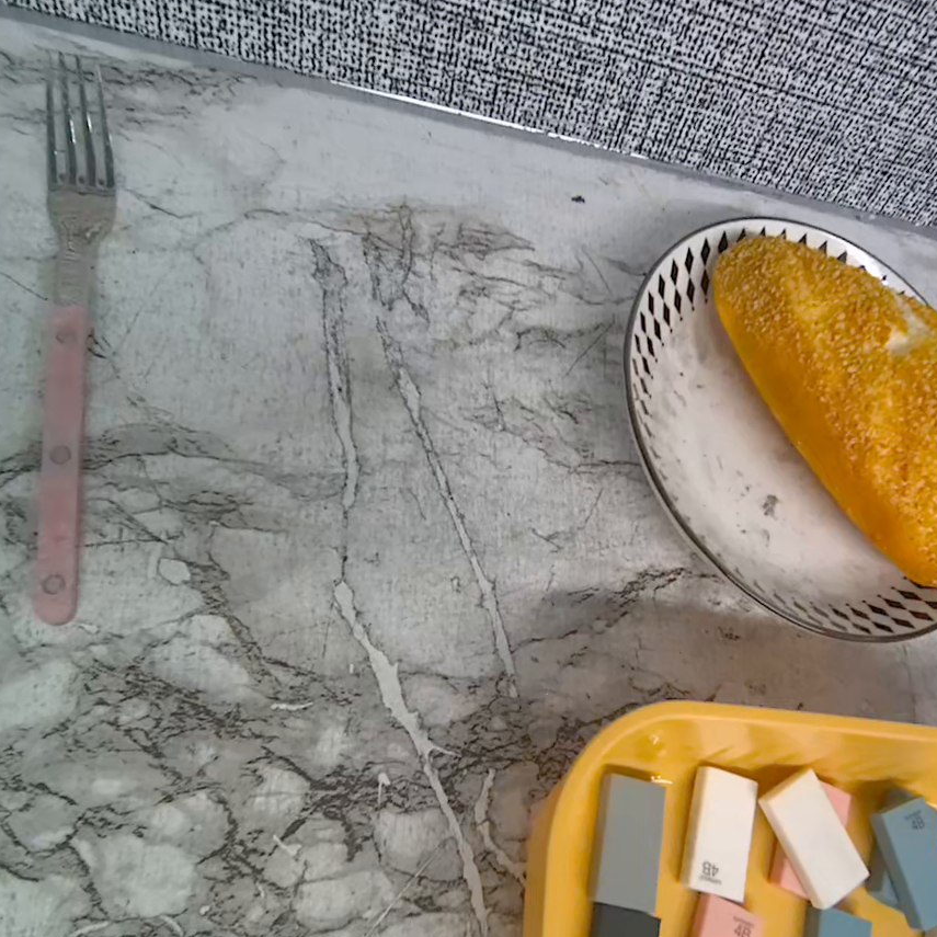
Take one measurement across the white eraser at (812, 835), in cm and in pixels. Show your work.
Real size ≈ 4.8 cm
Opposite edges: (785, 783), (844, 897)
Size in pixels = √((844 − 785)² + (897 − 783)²) = 128 px
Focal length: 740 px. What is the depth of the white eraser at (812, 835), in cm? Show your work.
Distance = focal length × real size ÷ size in pixels = 740 × 4.8 ÷ 128 = 27.8 cm
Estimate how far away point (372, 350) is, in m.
0.315
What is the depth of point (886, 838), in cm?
29.5
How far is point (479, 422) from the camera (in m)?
0.319
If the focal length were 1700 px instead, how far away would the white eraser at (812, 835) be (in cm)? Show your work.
Distance = focal length × real size ÷ size in pixels = 1700 × 4.8 ÷ 128 = 63.8 cm
